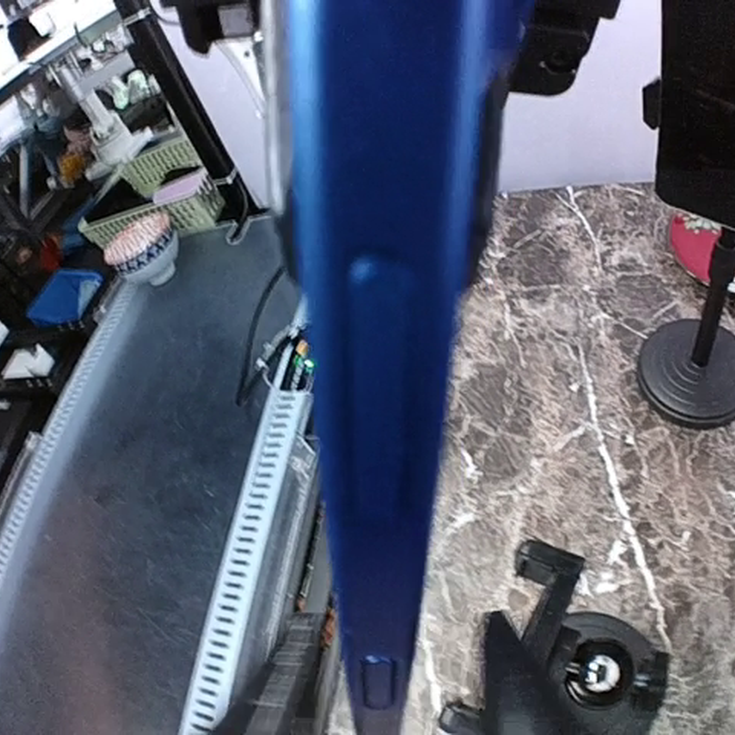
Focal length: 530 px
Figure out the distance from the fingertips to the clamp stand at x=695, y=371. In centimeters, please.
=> 40.0
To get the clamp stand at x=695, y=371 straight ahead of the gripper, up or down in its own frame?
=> down
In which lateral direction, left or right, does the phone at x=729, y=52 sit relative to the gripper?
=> right
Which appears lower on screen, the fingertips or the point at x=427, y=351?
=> the fingertips
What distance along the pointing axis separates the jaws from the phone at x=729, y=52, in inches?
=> 6.5
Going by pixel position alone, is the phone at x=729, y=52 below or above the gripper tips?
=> above
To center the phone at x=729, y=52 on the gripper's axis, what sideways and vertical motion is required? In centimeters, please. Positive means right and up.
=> 15.4, 14.3
